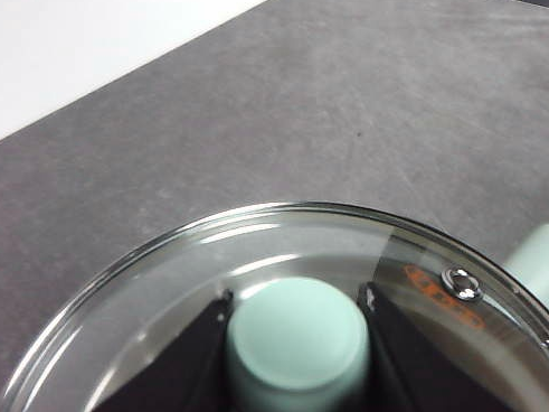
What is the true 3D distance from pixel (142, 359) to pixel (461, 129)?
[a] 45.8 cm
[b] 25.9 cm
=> a
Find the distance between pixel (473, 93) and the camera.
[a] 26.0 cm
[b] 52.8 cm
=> b
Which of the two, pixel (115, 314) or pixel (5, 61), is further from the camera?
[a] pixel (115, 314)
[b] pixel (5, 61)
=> b
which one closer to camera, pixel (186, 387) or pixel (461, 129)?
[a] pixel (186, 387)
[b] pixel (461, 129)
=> a
